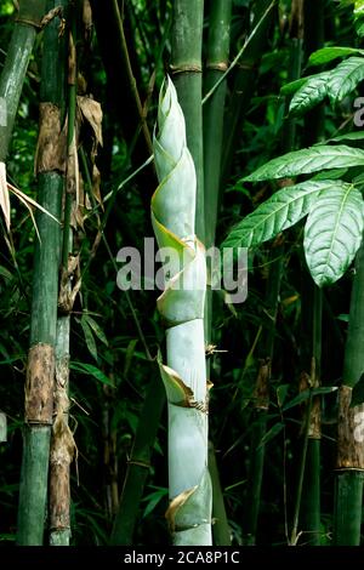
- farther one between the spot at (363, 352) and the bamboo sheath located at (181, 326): The spot at (363, 352)
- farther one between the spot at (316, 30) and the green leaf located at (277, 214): The spot at (316, 30)
